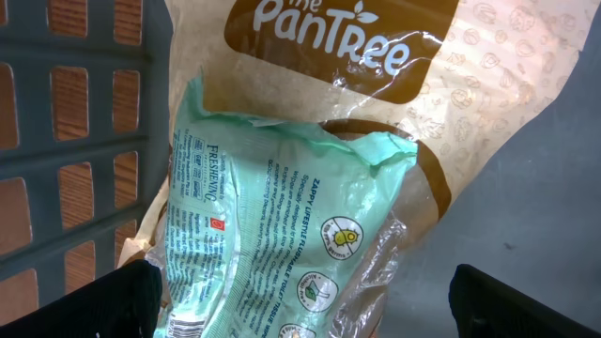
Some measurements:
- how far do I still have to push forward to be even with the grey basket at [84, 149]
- 37 millimeters
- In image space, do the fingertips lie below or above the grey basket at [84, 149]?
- below
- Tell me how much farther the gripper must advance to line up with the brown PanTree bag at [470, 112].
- 27 millimeters
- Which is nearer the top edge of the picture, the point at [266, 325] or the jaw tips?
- the jaw tips
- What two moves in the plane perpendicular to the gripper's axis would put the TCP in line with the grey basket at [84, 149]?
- 82 millimeters left / 28 millimeters up
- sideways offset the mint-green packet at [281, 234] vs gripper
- 5 millimeters left
